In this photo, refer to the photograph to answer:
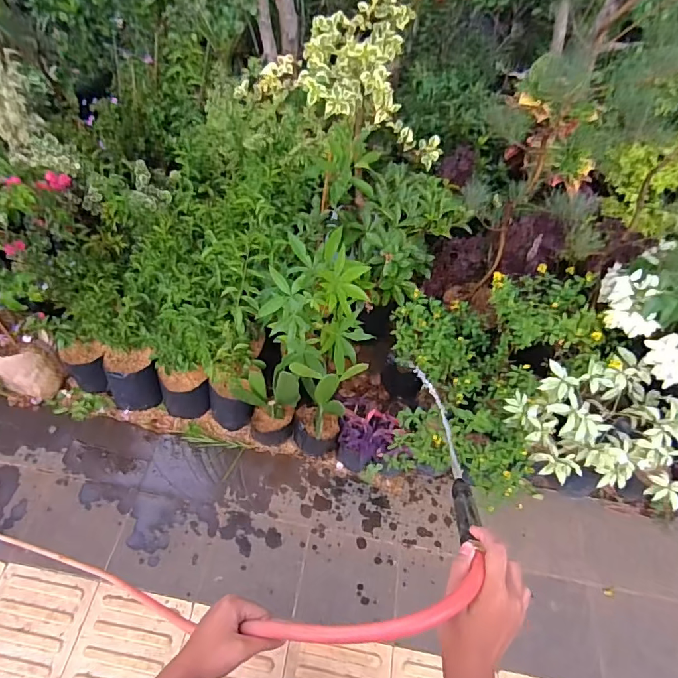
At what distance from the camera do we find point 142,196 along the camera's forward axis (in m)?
1.72

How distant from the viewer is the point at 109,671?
41.51 inches

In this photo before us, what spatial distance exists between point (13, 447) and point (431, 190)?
5.442 feet

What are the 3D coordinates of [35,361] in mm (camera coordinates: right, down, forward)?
(-1051, 86, 1490)

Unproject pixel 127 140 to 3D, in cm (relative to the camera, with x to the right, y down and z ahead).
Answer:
(-93.2, -84.4, 203.6)

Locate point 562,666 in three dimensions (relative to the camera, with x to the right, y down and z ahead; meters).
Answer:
(0.635, 0.943, 1.243)

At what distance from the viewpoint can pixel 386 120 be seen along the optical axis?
5.345ft

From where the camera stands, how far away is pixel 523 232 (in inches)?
64.70

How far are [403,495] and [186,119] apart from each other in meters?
1.69

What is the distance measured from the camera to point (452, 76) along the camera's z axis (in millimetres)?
2063

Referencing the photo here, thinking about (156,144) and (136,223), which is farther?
(156,144)

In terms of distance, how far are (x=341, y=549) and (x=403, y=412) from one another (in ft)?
1.55

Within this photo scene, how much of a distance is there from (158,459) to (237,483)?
288mm

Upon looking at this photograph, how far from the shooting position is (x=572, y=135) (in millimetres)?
1846

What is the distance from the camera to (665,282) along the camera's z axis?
51.50 inches

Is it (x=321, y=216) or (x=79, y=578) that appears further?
(x=321, y=216)

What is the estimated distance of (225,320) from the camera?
1446mm

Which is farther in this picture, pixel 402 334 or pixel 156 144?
pixel 156 144

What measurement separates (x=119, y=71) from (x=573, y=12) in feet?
5.87

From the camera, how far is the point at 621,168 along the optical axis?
79.82 inches

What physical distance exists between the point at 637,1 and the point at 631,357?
3.720 feet

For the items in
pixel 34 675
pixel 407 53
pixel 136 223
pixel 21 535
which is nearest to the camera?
pixel 34 675

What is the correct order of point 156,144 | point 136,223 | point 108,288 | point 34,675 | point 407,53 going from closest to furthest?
point 34,675 → point 108,288 → point 136,223 → point 407,53 → point 156,144
